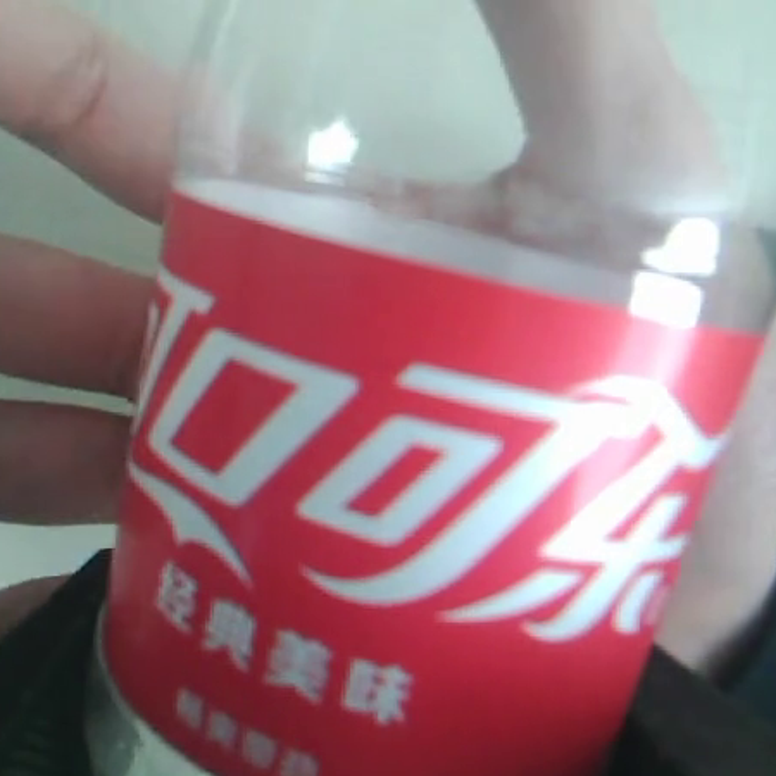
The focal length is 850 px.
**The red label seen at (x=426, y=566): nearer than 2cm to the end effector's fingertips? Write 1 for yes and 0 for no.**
0

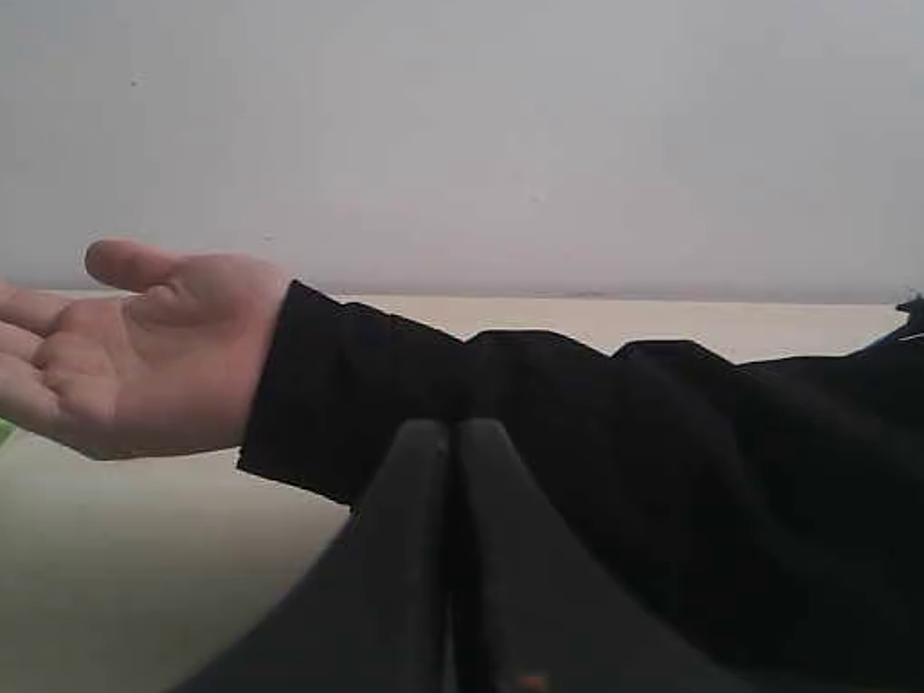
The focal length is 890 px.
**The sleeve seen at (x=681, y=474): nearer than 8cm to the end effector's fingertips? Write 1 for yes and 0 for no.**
0

